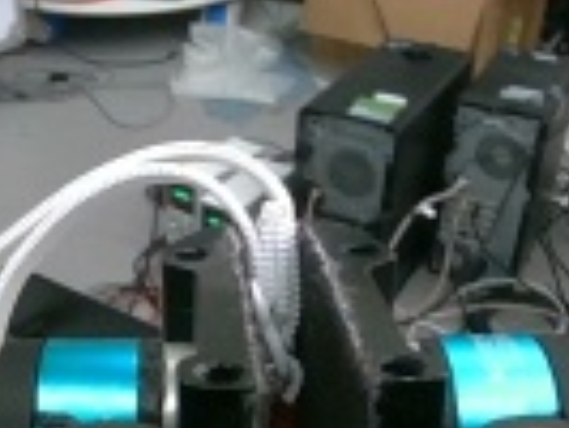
[request] So how far away from us is point x=344, y=263 in this picture (m)? No need to be exact. Leave out the unit.
[reply] 0.1
[request] So how far away from us is point x=49, y=323 in this picture (m)? No need to be exact. Leave out the unit.
[reply] 0.2
[request] So how far away from us is point x=104, y=109 in this picture (m)? No need to be exact. Leave out the unit.
[reply] 2.4
[request] So how far away from us is point x=250, y=79 in this picture (m)? No need to be exact. Leave out the unit.
[reply] 2.6
[request] So how far away from us is point x=173, y=96 in this picture (m)? No need to be exact. Leave out the unit.
[reply] 2.5
